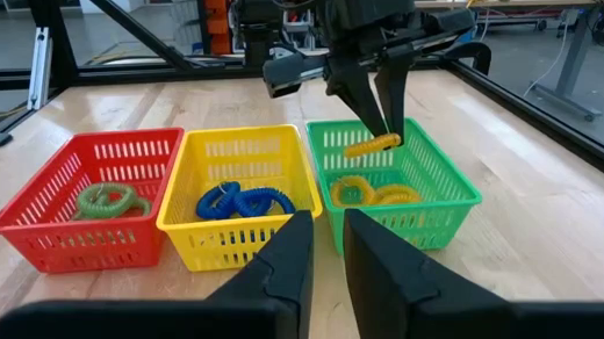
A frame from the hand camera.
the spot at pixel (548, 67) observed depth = 332.2 centimetres
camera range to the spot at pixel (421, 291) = 6.2 centimetres
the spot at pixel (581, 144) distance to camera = 42.8 centimetres
